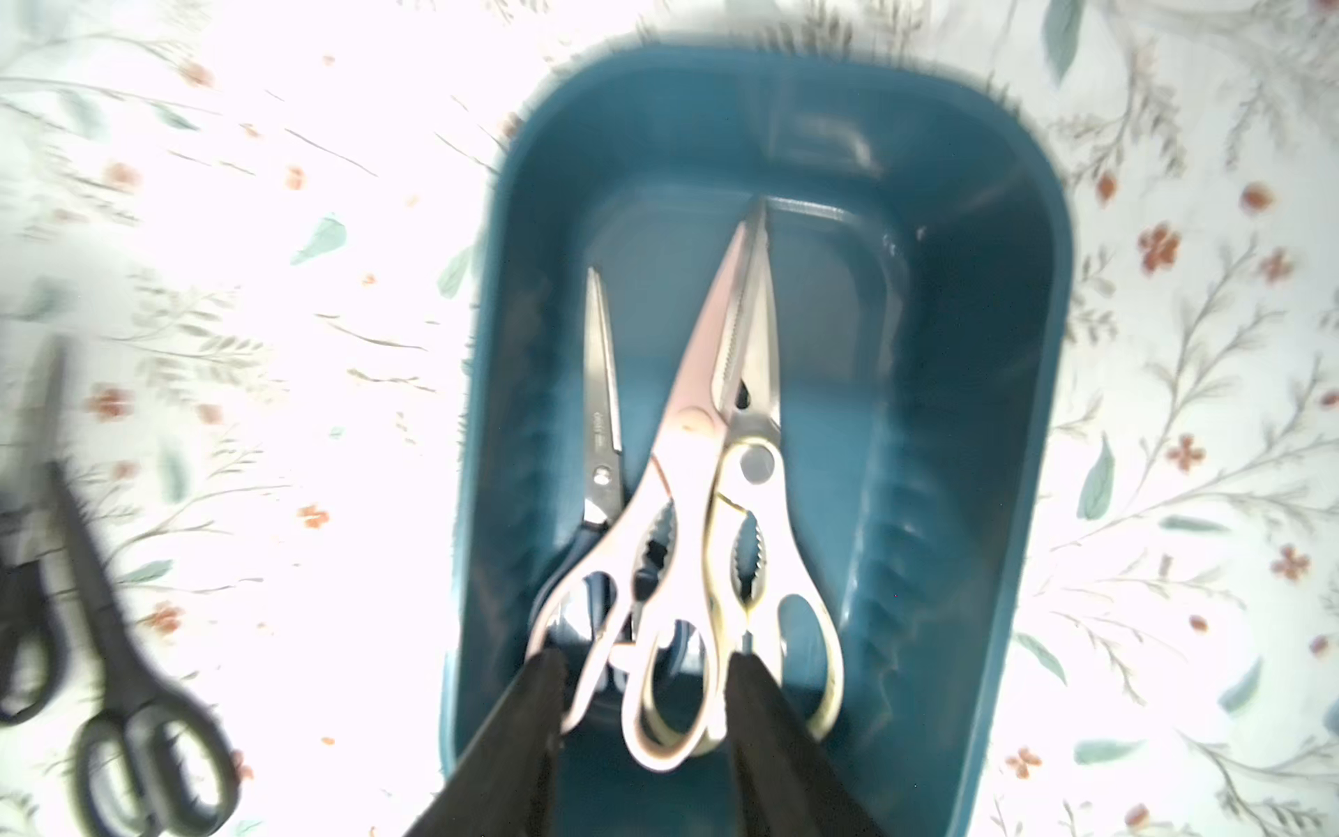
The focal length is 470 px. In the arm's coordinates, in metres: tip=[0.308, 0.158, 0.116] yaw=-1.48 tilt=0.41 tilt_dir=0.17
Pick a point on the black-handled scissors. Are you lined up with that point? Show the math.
Black-handled scissors: pixel (141, 716)
Going straight down, the gripper lands at: (659, 528)
Error right in the picture ≈ -0.246 m
Error up in the picture ≈ -0.096 m
Picture right, in the arm's axes = (cos(yaw), sin(yaw)) = (cos(-1.48), sin(-1.48)) = (0.091, -0.996)
Picture up, in the arm's axes = (-sin(yaw), cos(yaw)) = (0.996, 0.091)
Move = error right * picture right + error up * picture up = -0.246 * (0.091, -0.996) + (-0.096) * (0.996, 0.091) = (-0.118, 0.236) m
New position = tip + move = (0.308, 0.158) + (-0.118, 0.236) = (0.190, 0.394) m
Length of the move = sqrt((-0.118)^2 + 0.236^2) = 0.264 m
Lined up (within 0.02 m)? 0.264 >= 0.02, so no
